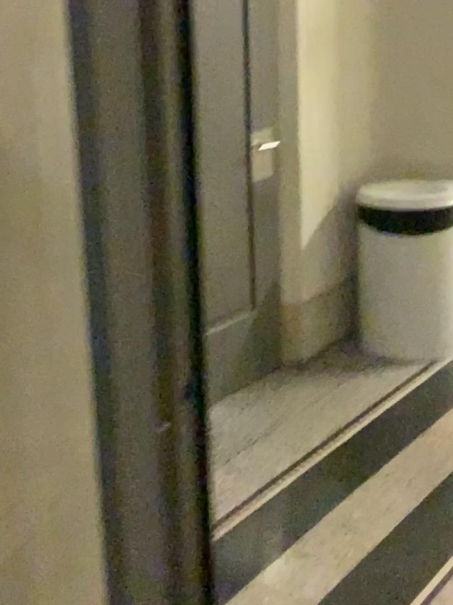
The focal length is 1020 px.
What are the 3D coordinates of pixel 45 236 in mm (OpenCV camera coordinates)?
(-319, -116, 1775)

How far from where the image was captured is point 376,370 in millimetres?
4530

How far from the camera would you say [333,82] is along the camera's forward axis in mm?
4507

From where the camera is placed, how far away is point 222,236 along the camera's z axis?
409cm

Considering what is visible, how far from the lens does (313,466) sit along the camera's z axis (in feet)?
11.9

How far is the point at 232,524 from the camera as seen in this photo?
3223mm

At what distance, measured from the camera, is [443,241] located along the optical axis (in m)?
4.43

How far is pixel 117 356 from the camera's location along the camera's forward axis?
47.1 inches

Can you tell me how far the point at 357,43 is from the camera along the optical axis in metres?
4.68

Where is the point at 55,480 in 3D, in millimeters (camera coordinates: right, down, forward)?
(-331, 344, 1977)

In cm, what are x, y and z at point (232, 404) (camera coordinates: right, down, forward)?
(2, 41, 421)

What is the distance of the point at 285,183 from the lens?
4.25 meters
